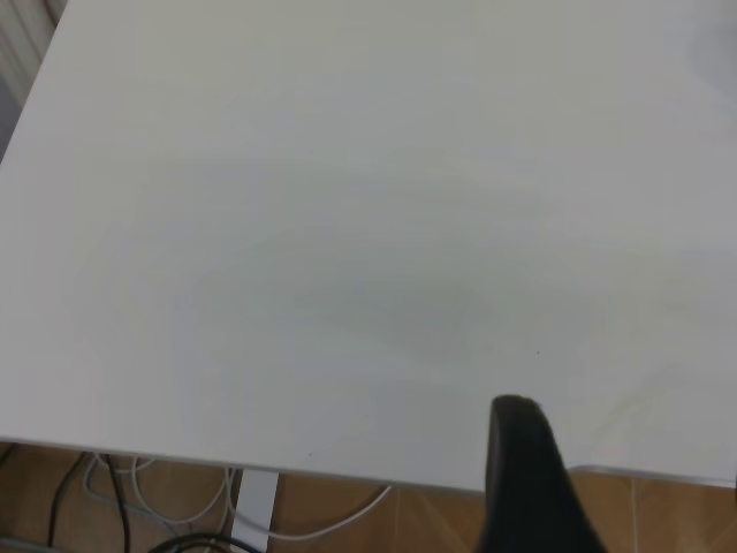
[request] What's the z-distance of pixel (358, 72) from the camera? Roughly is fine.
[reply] 0.60 m
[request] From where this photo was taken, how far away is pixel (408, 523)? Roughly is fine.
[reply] 1.36 m
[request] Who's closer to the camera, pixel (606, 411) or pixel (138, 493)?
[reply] pixel (606, 411)
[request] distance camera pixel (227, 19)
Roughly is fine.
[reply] 0.62 m
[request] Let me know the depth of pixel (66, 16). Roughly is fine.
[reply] 0.61 m
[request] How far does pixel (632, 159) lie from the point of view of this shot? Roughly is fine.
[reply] 0.57 m
